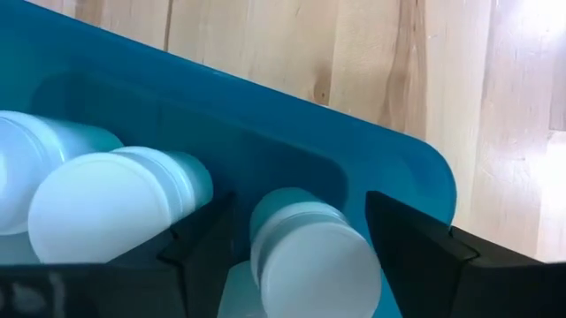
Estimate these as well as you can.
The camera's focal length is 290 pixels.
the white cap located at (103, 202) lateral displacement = 5.7 centimetres to the left
